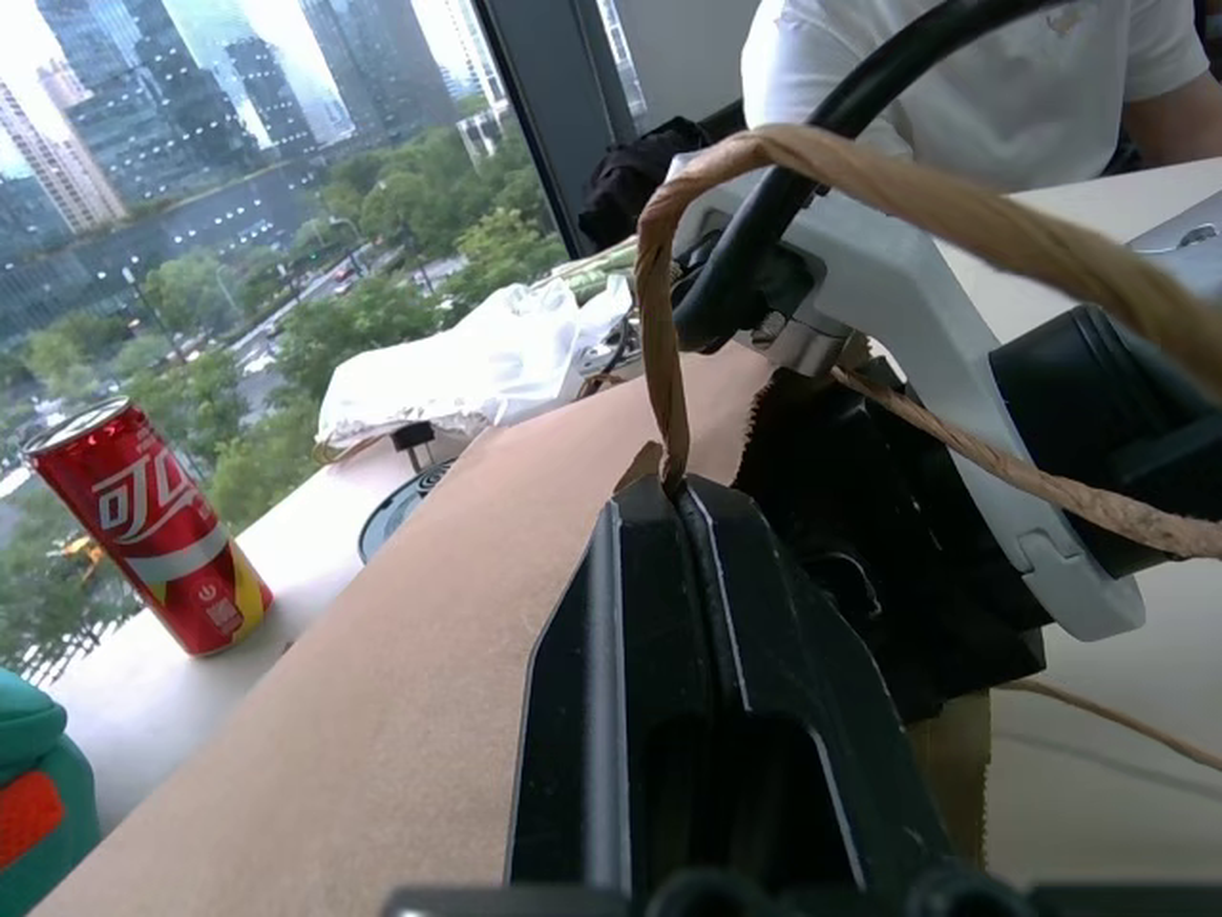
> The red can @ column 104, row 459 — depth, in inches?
approximately 15.6 in
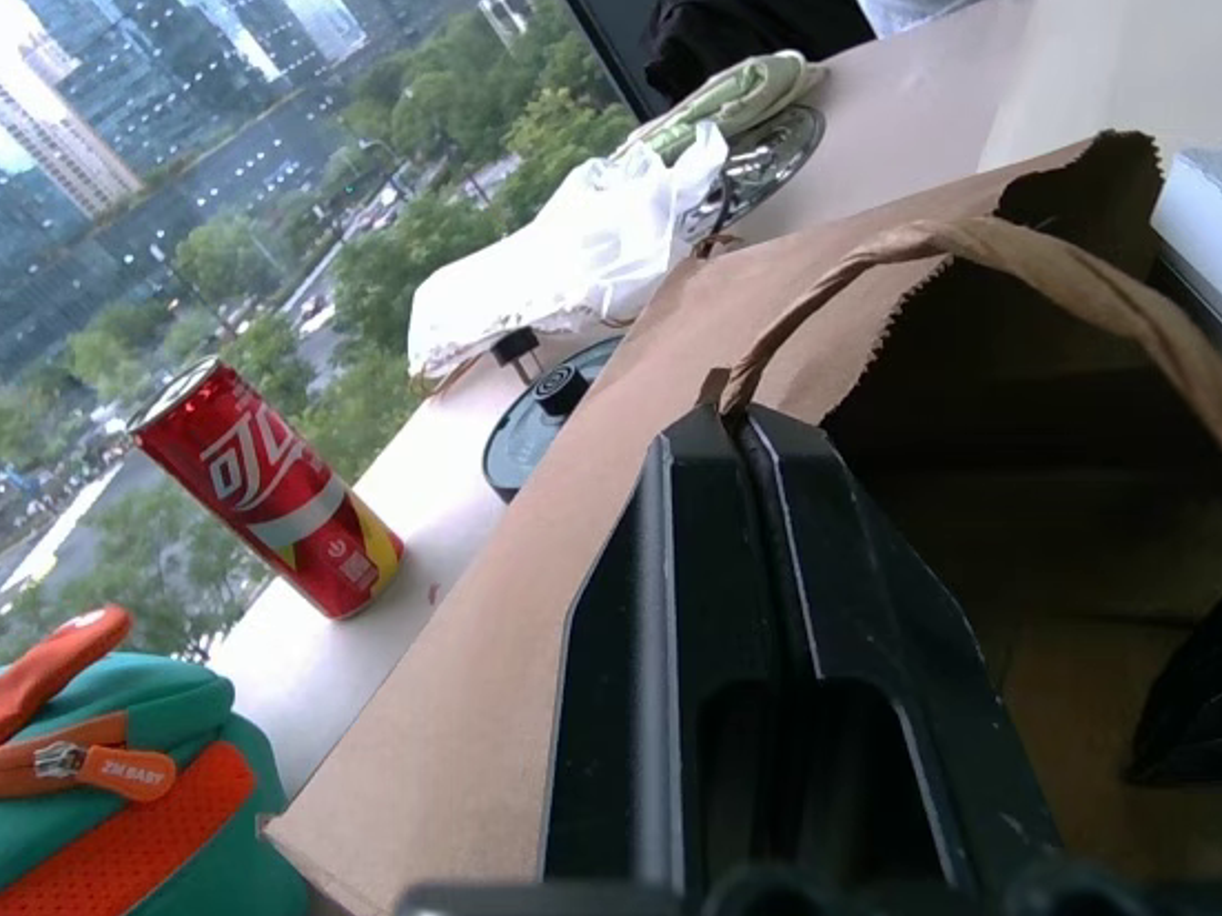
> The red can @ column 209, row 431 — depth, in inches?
approximately 16.7 in
